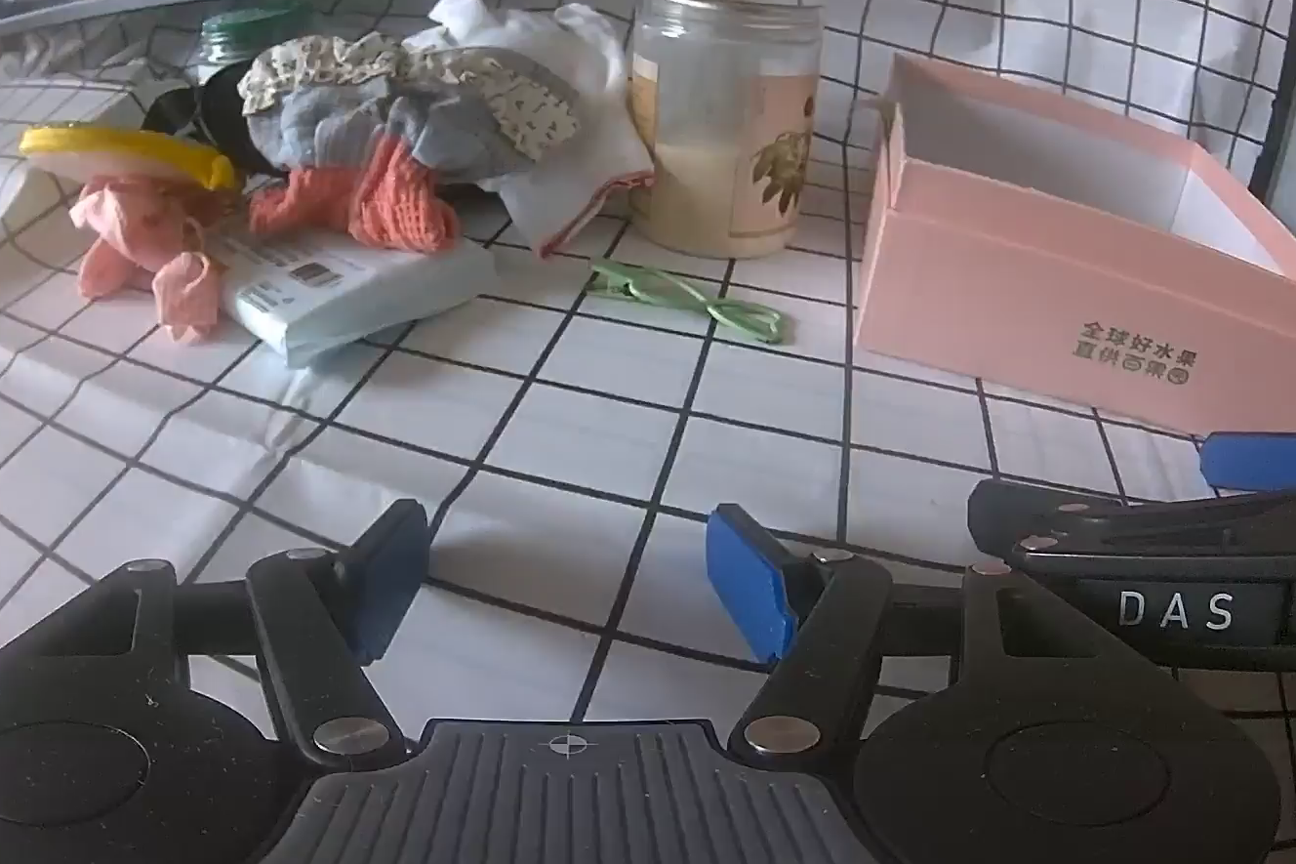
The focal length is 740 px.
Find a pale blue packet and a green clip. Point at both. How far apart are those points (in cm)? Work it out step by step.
Pale blue packet: pixel (359, 293), depth: about 23.6 cm
Green clip: pixel (689, 304), depth: about 25.5 cm
Gap in the image plane: about 11.1 cm
Depth gap = 25.5 - 23.6 = 1.9 cm
Straight-line distance = sqrt(gap in the image plane^2 + depth gap^2) = sqrt(11.1^2 + 1.9^2) = 11.3 cm
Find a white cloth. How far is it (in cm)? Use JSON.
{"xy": [607, 141], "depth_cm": 28.2}
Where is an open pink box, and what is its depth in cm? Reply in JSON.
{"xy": [1080, 248], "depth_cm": 18.5}
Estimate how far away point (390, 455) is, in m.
0.197
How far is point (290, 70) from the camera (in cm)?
26.0
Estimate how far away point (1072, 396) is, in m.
0.210
